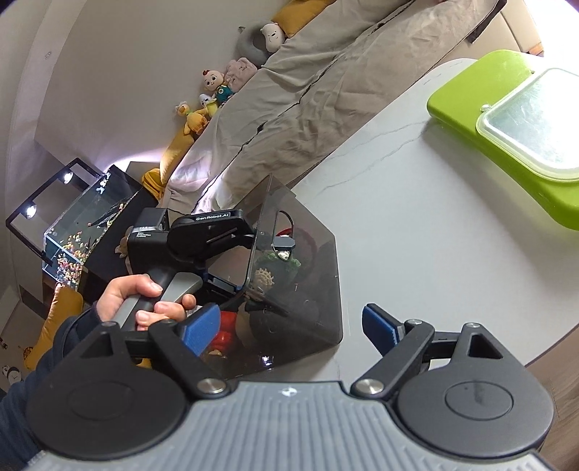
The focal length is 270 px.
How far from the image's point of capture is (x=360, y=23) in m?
1.07

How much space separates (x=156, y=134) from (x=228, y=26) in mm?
959

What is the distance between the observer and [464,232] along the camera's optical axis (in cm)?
24.0

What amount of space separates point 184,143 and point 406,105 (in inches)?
62.41

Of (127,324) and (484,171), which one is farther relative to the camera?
(484,171)

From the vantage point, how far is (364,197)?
1.371 ft

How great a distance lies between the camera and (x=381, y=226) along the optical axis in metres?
0.35

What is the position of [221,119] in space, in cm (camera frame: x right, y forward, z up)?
(-41.8, 150.8, 77.0)

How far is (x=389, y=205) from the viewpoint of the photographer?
14.17 inches

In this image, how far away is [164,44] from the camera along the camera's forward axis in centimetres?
131.2

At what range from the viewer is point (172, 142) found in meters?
1.71

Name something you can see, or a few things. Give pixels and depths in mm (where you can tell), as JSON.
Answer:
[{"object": "lime green tray", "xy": [478, 108], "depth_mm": 264}, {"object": "white marble-look table", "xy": [415, 253], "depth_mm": 280}, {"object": "clear lidded container", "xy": [535, 123]}, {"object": "smoked clear bin", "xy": [308, 290]}]

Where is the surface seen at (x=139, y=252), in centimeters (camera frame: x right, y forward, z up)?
(-15.7, 25.2, -1.0)

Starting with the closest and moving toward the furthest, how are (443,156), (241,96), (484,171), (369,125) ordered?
(484,171)
(443,156)
(369,125)
(241,96)

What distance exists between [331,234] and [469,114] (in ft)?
0.89

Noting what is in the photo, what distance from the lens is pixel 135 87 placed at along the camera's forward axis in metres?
1.49

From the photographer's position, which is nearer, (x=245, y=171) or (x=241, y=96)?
(x=245, y=171)

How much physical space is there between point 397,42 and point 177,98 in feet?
4.89
